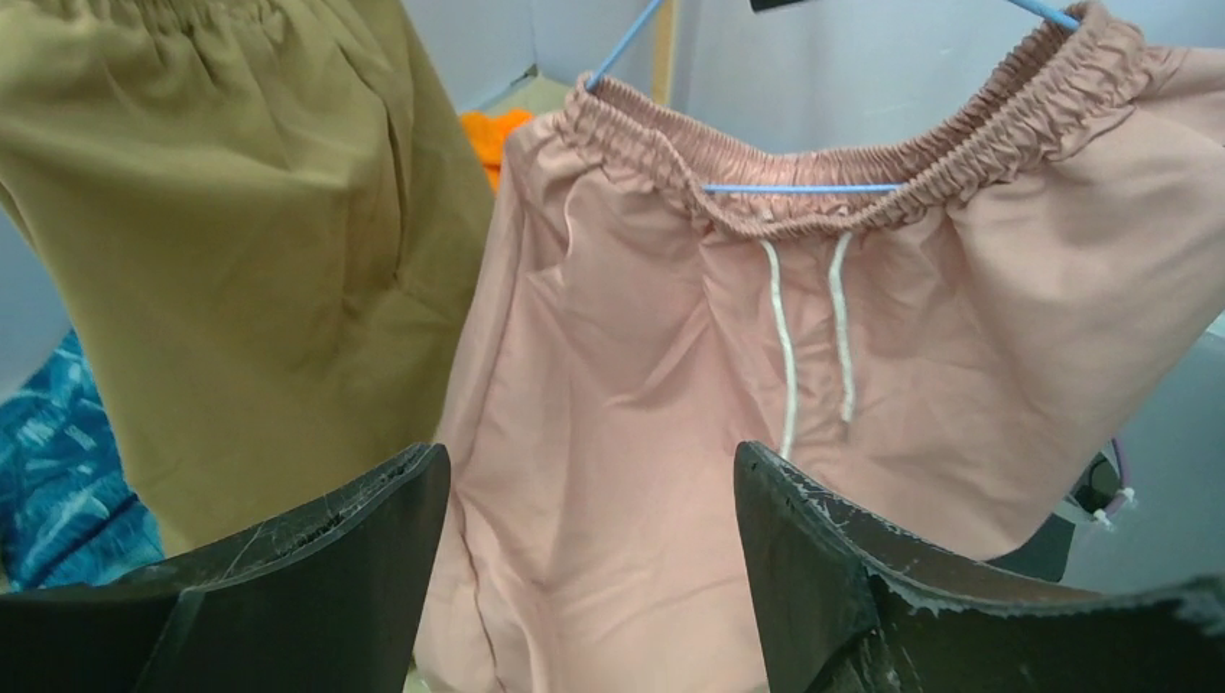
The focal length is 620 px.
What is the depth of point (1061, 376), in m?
0.283
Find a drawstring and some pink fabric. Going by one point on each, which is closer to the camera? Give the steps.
Drawstring: at (788, 347), depth ≈ 37.4 cm
Pink fabric: at (621, 433), depth ≈ 46.9 cm
Depths: 37.4 < 46.9
Closer: drawstring
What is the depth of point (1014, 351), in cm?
29.8
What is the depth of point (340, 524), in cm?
9.1
